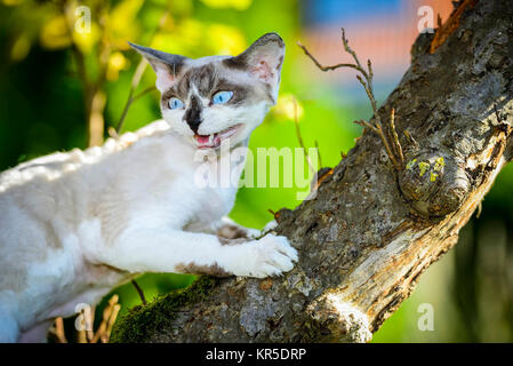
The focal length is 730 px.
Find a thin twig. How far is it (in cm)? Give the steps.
Location: (369, 93)
Endpoints: (342, 29), (402, 167)
Apparent size = sqrt((402 - 342)^2 + (167 - 29)^2) = 150 px
Real size ≈ 11.5 cm
Distance from the camera = focal length * real size / apparent size = 730 * 11.5 / 150 = 56.0 cm
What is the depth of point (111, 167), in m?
0.69
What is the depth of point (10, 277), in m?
0.63
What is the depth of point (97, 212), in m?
0.67
